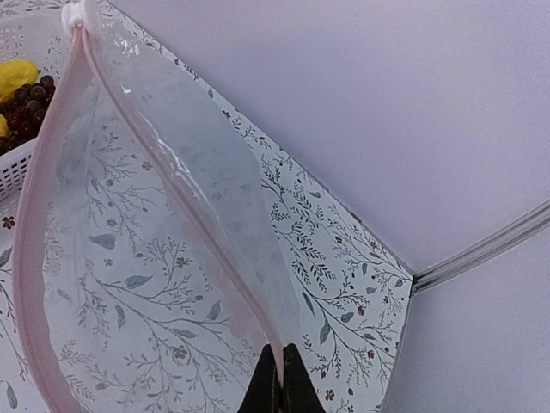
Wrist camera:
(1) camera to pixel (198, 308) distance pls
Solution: 31.3 cm
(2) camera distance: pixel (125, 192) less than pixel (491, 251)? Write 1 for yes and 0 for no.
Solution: 1
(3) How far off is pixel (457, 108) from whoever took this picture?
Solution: 37.4 cm
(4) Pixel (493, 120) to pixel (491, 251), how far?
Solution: 25.0 cm
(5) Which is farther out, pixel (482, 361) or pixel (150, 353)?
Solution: pixel (482, 361)
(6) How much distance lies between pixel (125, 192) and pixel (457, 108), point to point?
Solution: 48.7 cm
